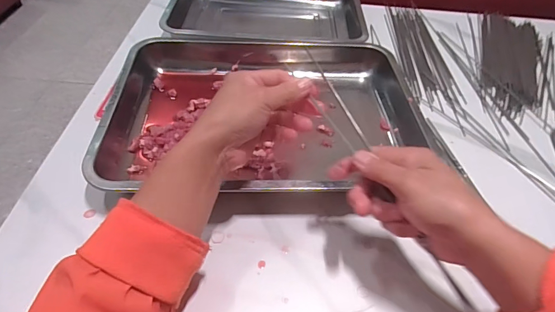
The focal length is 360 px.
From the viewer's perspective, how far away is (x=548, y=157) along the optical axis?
0.491 m

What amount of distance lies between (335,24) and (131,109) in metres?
0.425

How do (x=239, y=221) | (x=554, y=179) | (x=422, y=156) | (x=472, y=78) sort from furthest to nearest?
(x=472, y=78) → (x=554, y=179) → (x=239, y=221) → (x=422, y=156)

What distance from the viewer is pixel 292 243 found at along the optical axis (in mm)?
378

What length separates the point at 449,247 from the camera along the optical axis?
27.4 centimetres

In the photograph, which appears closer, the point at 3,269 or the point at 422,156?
the point at 422,156

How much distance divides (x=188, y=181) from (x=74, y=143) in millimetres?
248

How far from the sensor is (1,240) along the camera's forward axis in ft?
1.172

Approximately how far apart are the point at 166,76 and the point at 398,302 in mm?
432

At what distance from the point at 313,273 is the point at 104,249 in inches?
7.53

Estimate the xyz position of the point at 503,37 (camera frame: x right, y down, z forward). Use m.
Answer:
(0.447, -0.236, 0.720)

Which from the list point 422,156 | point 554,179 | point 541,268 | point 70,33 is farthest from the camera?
point 70,33

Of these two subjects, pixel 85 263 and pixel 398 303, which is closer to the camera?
pixel 85 263

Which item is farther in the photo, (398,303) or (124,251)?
(398,303)

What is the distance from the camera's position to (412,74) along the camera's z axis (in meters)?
0.614

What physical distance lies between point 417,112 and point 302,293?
0.274 m

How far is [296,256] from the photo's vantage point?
0.368m

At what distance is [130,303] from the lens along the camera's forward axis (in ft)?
0.834

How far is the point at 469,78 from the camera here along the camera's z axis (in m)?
0.614

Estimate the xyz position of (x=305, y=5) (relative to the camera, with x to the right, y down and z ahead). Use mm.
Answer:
(59, -316, 764)

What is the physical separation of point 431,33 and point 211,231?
0.596 m

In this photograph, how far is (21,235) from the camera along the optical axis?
1.192ft

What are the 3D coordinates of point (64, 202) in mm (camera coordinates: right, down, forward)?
(-231, 50, 394)
